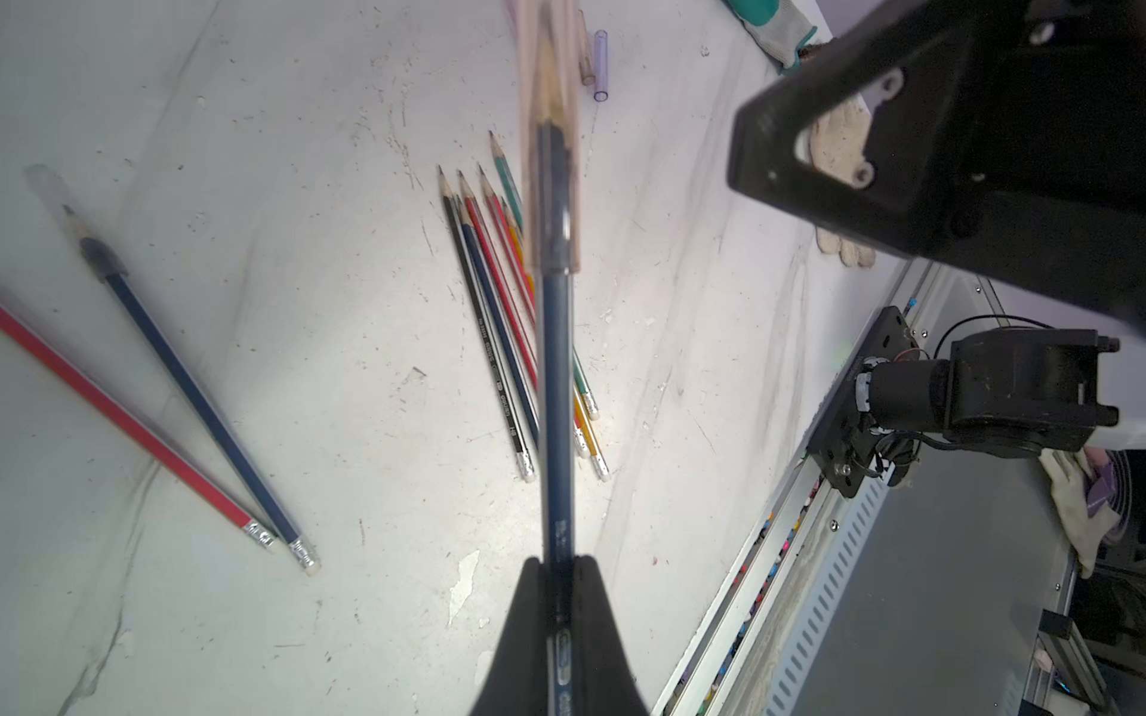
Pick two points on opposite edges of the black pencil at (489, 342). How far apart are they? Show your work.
Physical span ≈ 18.9 cm
Edges: (438, 169), (530, 481)
Span in the image = √((530 − 438)² + (481 − 169)²) = 325 px
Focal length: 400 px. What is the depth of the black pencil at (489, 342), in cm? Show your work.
Depth = focal length × physical span / span in the image = 400 × 18.9 / 325 = 23.3 cm
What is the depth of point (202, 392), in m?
0.191
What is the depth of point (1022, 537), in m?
0.543
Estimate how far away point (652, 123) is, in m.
0.321
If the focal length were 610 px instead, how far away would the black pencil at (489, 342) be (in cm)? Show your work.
Depth = focal length × physical span / span in the image = 610 × 18.9 / 325 = 35.5 cm
